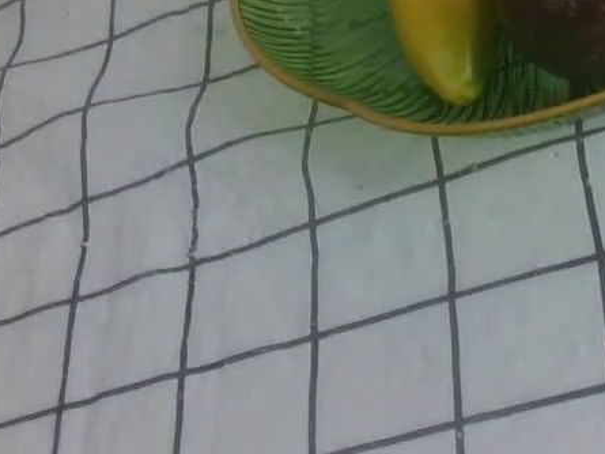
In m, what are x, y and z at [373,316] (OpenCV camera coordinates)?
(0.021, 0.027, 0.382)

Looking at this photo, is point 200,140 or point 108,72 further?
point 108,72

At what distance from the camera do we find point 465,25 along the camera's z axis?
0.380m

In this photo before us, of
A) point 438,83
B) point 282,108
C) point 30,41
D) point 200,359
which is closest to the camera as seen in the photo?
point 438,83

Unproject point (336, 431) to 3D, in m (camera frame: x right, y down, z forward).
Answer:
(0.010, 0.060, 0.371)

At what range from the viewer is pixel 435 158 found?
0.393 meters

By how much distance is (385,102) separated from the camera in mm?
397

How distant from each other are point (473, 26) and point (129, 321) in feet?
0.509

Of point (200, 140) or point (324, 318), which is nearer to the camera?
point (324, 318)

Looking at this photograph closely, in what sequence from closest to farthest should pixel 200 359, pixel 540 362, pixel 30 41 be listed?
pixel 540 362 < pixel 200 359 < pixel 30 41

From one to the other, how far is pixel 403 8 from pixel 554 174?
0.072m

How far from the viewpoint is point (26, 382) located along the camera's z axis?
45.3cm

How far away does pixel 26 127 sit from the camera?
0.521m

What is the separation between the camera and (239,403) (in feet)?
1.299

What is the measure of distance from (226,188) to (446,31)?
0.344ft

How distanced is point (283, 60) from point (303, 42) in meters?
0.020

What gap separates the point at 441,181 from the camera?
0.389 meters

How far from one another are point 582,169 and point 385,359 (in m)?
0.082

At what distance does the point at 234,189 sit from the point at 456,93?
3.76 inches

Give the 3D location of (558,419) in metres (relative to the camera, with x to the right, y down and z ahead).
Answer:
(0.068, 0.053, 0.330)

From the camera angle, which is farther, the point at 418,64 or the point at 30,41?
the point at 30,41

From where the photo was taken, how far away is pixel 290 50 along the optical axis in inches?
16.53

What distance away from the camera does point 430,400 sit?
1.170 ft
